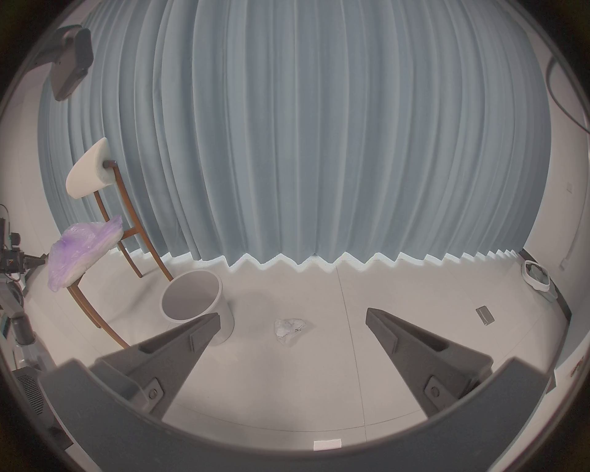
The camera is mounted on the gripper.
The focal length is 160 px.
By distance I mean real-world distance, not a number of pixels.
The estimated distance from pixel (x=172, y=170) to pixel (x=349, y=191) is 83.8 cm.
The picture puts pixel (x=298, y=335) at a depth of 56.2 cm.
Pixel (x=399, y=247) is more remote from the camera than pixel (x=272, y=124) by 21.3 cm.
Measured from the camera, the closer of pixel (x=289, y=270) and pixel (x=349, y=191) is pixel (x=349, y=191).
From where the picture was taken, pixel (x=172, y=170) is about 60.2 cm away.
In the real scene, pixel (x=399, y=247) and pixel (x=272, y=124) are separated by 90.7 cm, point to point.
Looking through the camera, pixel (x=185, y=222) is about 75.0 cm away.
